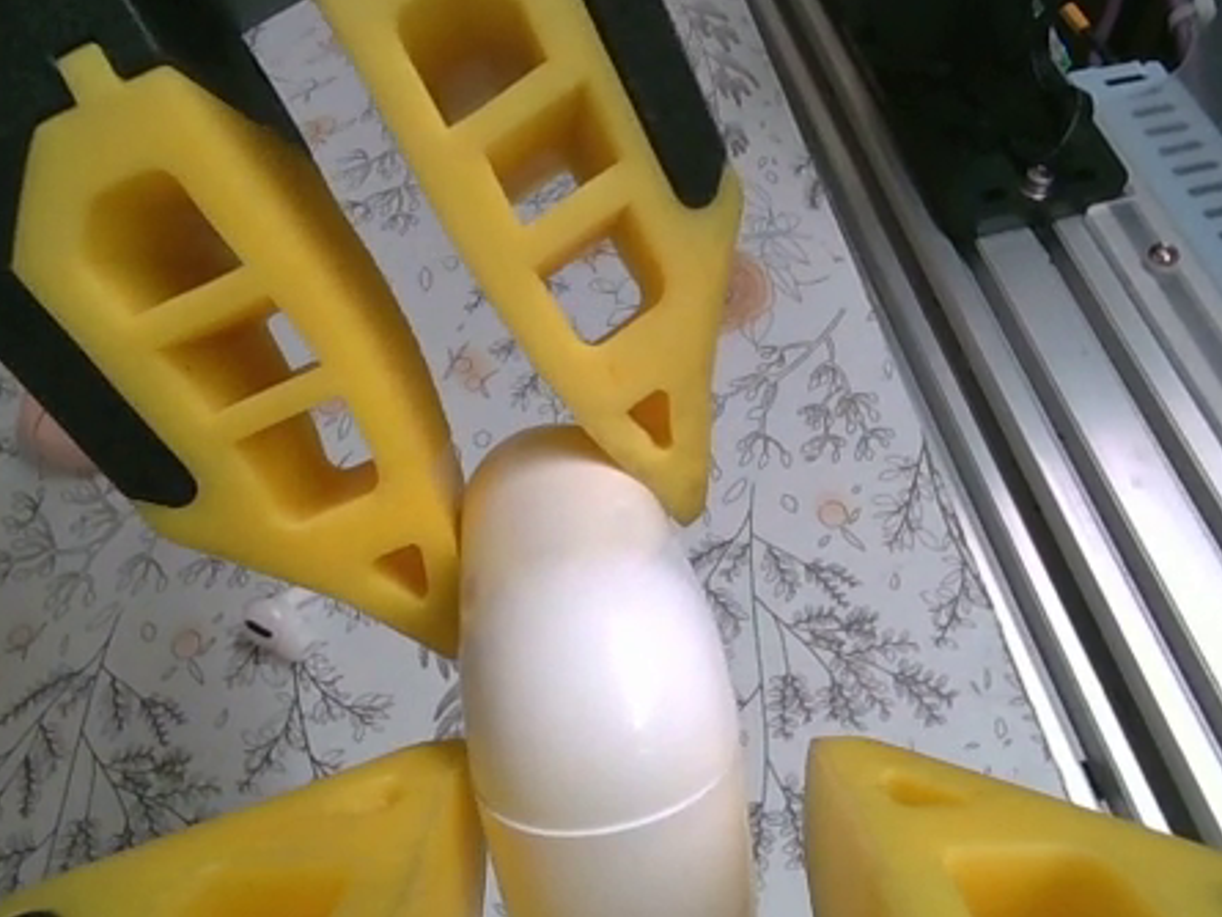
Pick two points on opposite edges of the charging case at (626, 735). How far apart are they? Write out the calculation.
Real span ≈ 2.0 cm
Edge pixels: (471, 761), (737, 717)
Apparent span = √((737 - 471)² + (761 - 717)²) = 270 px
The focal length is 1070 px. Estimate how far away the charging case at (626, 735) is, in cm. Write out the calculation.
Distance = focal length · real span / apparent span = 1070 · 2.0 / 270 = 7.9 cm
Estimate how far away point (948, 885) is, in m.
0.066
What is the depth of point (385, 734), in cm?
30.5
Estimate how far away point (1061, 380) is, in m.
0.356
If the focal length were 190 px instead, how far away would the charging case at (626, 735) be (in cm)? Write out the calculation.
Distance = focal length · real span / apparent span = 190 · 2.0 / 270 = 1.4 cm
